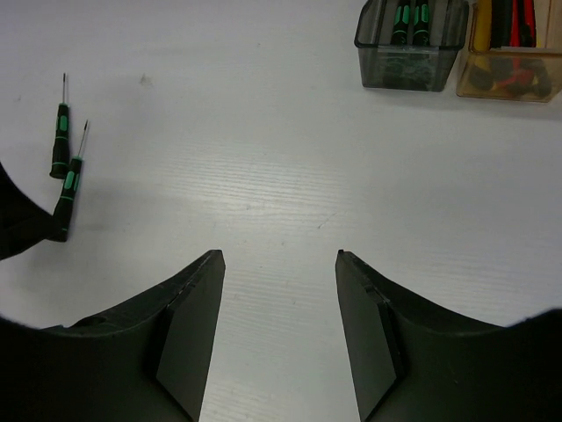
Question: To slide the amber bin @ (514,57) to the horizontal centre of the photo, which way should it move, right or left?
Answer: Left.

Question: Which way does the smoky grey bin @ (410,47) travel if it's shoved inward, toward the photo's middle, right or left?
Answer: Left.

